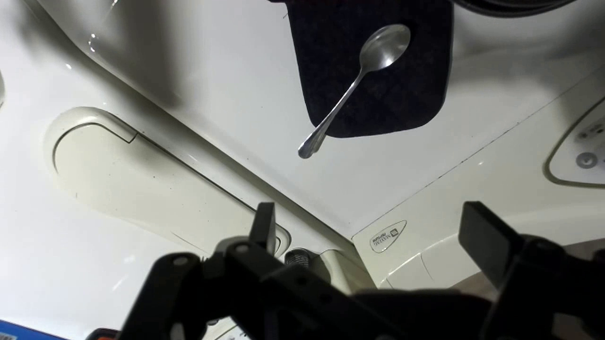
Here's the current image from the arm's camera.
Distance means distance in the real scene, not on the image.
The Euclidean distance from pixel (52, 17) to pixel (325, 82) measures 26.4 cm.
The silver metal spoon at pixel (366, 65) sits 35.6 cm from the camera.
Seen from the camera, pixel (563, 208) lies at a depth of 40.2 cm.
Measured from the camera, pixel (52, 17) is 32.0 cm away.
